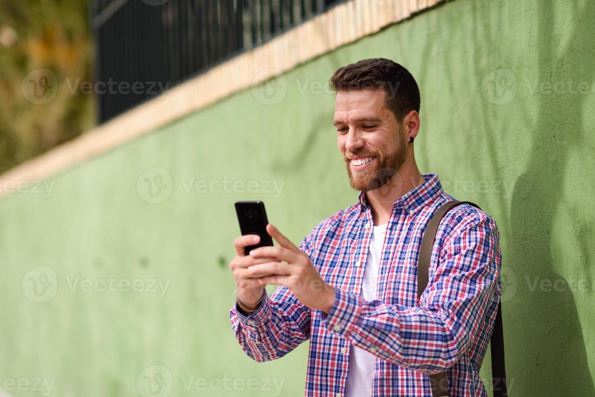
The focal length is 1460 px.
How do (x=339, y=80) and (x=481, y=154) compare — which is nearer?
(x=339, y=80)

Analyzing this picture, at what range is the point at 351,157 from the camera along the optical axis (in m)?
5.11

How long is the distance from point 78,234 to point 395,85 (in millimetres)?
10981

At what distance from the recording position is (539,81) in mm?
5456

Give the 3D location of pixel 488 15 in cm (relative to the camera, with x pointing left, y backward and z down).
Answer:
(-78, -596, -75)

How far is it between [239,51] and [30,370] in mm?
9237

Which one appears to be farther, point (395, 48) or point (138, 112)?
point (138, 112)

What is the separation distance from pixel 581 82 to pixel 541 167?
0.43 metres

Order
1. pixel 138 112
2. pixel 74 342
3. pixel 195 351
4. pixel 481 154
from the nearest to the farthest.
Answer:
pixel 481 154
pixel 195 351
pixel 138 112
pixel 74 342

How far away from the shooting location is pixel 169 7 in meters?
12.8

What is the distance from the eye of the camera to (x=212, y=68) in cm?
1077

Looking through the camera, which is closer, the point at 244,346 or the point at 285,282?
the point at 285,282

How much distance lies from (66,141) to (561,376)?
105 feet

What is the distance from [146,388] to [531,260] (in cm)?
696

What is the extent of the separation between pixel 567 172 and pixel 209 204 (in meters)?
5.55

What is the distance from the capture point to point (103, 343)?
14196mm

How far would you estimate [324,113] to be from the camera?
8.10 metres

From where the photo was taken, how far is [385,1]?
712 cm

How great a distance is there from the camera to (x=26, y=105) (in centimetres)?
3644

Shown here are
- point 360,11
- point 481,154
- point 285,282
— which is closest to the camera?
point 285,282

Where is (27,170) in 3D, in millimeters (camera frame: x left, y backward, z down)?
(3682, -19878, -376)

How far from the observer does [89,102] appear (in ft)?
121

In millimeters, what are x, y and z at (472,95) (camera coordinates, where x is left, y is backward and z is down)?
(-734, -6125, -433)
